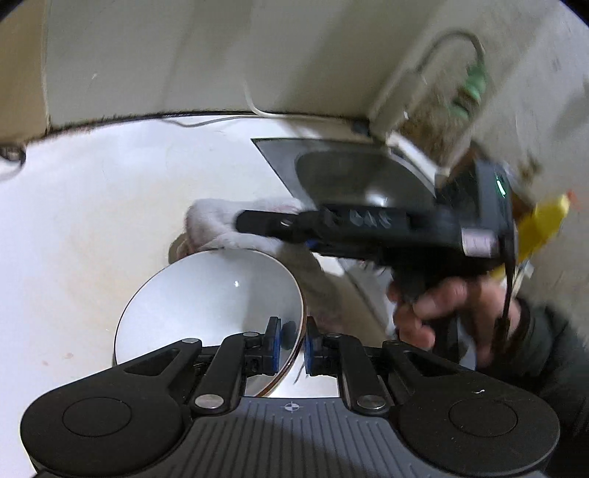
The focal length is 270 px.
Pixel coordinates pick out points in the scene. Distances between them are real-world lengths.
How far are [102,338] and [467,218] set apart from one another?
0.913 ft

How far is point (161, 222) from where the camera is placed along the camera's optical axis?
0.259 m

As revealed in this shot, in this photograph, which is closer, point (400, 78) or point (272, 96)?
point (272, 96)

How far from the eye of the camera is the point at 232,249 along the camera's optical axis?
0.182m

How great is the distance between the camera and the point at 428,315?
0.549 feet

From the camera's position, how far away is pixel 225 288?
18.1 centimetres

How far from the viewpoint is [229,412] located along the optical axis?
6.0 centimetres

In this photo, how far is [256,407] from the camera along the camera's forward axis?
6.1cm

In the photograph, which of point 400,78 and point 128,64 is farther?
point 400,78

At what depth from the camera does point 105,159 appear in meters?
0.271

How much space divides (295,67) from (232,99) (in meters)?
0.125

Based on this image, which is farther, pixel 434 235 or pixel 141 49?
pixel 141 49

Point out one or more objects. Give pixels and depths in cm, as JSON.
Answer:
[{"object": "cloth", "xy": [217, 226], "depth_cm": 20.0}, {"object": "white bowl", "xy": [210, 305], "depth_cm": 18.1}, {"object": "counter", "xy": [85, 235], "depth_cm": 21.4}, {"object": "sink", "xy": [353, 173], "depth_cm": 47.5}]

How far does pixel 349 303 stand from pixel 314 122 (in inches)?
15.69

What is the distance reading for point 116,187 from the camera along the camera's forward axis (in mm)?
258

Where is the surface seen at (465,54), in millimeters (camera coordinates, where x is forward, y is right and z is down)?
(482, 479, -552)

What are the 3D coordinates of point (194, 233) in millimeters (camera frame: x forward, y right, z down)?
(210, -76, -18)

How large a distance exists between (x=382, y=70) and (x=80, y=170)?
1.968ft
